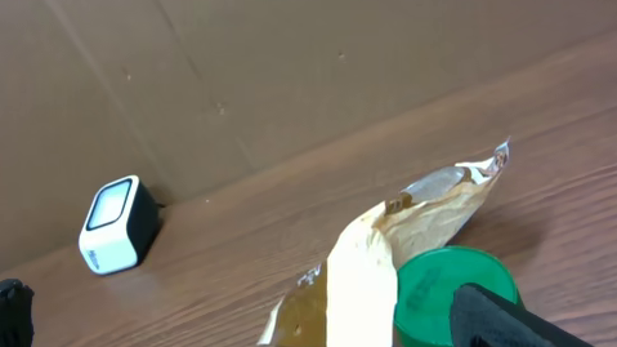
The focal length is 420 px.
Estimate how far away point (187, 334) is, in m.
0.415
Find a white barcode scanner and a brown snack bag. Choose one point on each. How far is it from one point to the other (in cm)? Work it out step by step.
White barcode scanner: pixel (121, 226), depth ≈ 57.8 cm
Brown snack bag: pixel (330, 317), depth ≈ 24.3 cm
Difference in the image plane ≈ 22.6 cm
Depth difference = 57.8 - 24.3 = 33.5 cm
Straight-line distance = √(difference in the image plane² + depth difference²) = √(22.6² + 33.5²) = 40.4 cm
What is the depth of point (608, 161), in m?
0.349
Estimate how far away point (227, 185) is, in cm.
67.9
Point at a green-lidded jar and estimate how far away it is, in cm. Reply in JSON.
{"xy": [448, 267], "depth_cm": 22.9}
